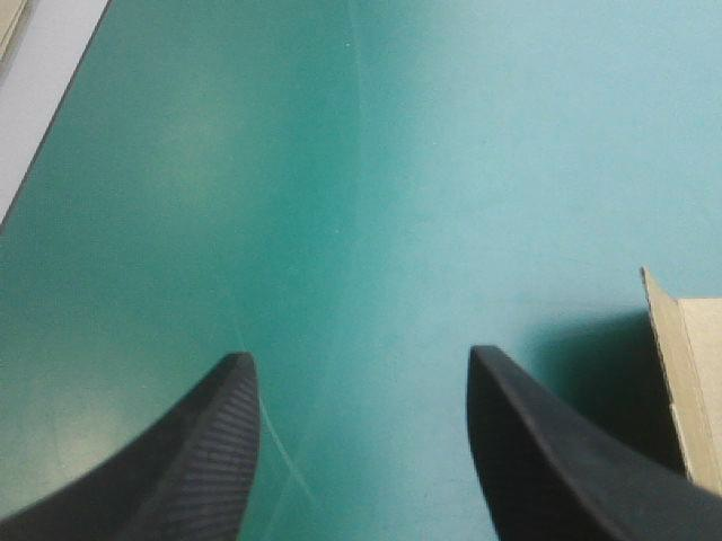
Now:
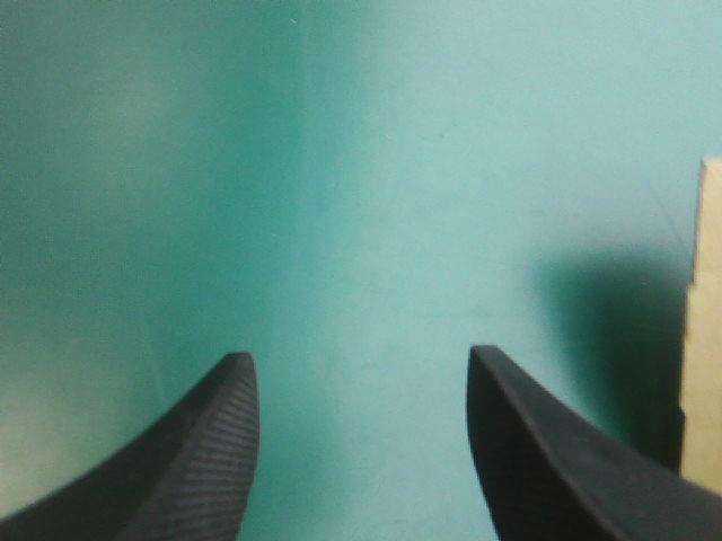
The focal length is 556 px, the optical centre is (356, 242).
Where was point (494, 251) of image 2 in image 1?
[534, 244]
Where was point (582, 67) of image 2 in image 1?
[618, 75]
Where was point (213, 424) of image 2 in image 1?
on the gripper
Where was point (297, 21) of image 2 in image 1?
[354, 46]
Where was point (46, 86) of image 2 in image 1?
[146, 110]
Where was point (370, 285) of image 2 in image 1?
[421, 275]
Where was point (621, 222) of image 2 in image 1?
[655, 217]
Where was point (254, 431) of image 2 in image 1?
on the gripper
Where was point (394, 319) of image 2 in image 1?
[442, 304]
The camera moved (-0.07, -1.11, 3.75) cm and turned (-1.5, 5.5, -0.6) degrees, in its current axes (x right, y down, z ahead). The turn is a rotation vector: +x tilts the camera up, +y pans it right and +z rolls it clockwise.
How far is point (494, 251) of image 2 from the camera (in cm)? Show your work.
Same point in image 1: (534, 244)
Lens distortion: small
Without the rotation = (534, 244) rotated by (1.5, -5.5, 0.6) degrees = (477, 231)
Shift in y = 231 - 251 = -20 px
Pixels from centre = 231 - 242 = -11 px
Depth = (focal length * move down - pixels from centre * move ahead) / shift = (556 * (-1.11) - (-11) * 3.75) / (-20) = (-617.16 - (-41.25)) / (-20) = -575.91 / (-20) = 28.8 cm
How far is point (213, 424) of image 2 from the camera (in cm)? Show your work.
Same point in image 1: it moves with the camera, so can't triangulate
Estimated depth ≈ 9.0 cm
